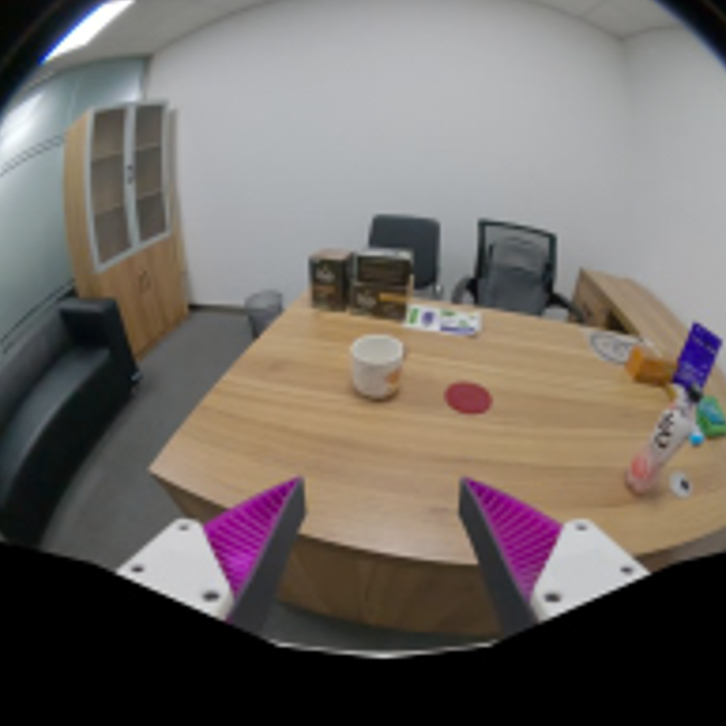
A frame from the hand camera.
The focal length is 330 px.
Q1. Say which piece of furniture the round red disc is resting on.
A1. The round red disc is resting on the wooden table.

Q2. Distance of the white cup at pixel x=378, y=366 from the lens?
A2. 0.5 meters.

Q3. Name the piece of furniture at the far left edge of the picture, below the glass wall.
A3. It is a black sofa.

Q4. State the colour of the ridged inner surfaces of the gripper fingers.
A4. Bright purple or magenta

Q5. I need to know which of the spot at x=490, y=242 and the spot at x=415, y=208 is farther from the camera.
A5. The spot at x=415, y=208.

